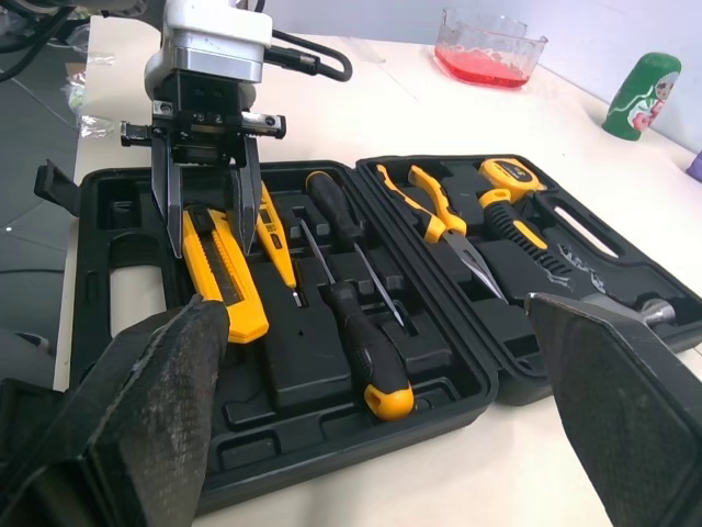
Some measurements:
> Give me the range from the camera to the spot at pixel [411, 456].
0.209 metres, roughly.
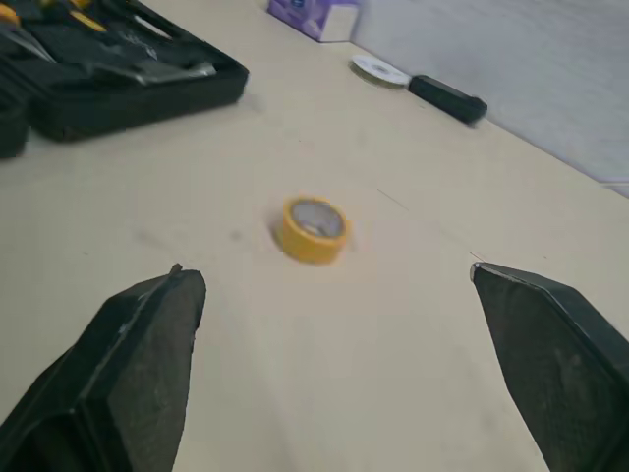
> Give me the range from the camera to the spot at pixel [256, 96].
0.391 metres, roughly.
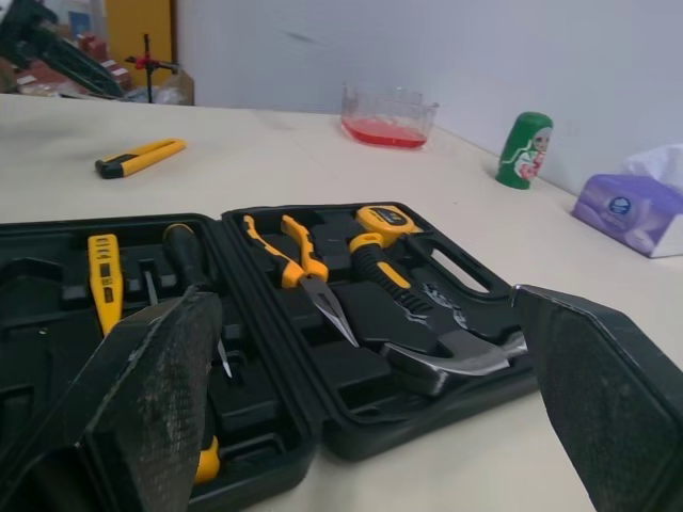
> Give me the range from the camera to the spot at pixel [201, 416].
0.083 metres, roughly.
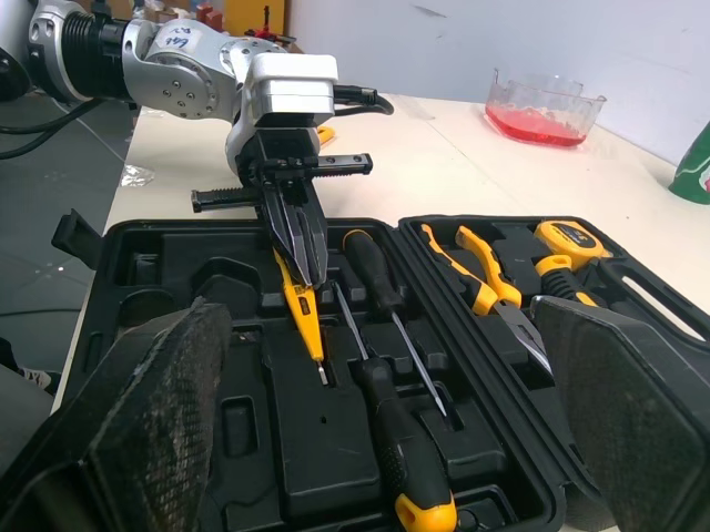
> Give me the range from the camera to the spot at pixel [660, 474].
0.060 metres, roughly.
